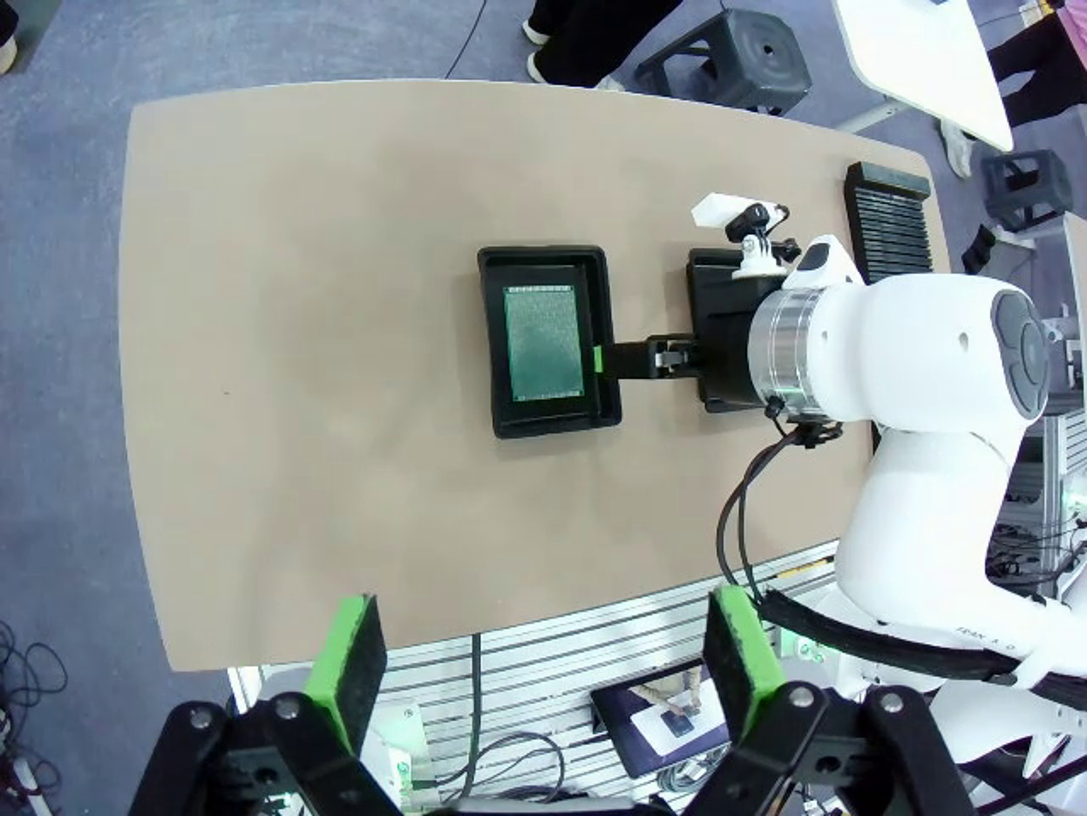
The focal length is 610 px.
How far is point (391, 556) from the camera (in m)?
0.588
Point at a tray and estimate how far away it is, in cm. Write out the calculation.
Pixel: (547, 408)
Endpoints: (489, 343), (613, 333)
Size in the image = sqrt((613 - 489)**2 + (343 - 333)**2) = 124 px
True size ~ 12.9 cm
Distance from the camera = focal length * true size / size in the image = 610 * 12.9 / 124 = 63.5 cm
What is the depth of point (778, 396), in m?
0.371
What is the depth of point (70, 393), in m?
1.166
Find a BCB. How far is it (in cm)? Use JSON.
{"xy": [544, 337], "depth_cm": 63.9}
